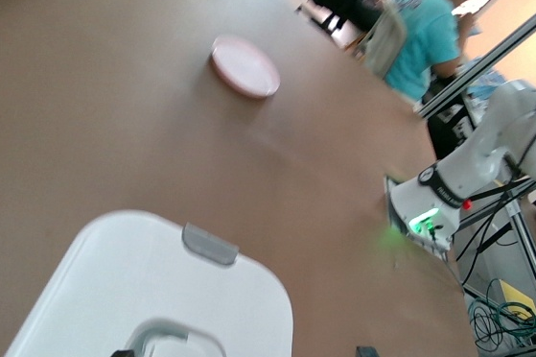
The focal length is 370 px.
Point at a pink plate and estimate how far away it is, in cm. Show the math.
Pixel: (240, 61)
Edges: (214, 42), (274, 91)
Span in the image = √((274 − 214)² + (91 − 42)²) = 77 px
Physical span ≈ 18.5 cm
Depth = focal length × physical span ÷ span in the image = 370 × 18.5 ÷ 77 = 88.9 cm
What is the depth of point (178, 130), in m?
0.695
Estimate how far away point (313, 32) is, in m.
1.372
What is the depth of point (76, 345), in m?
0.283
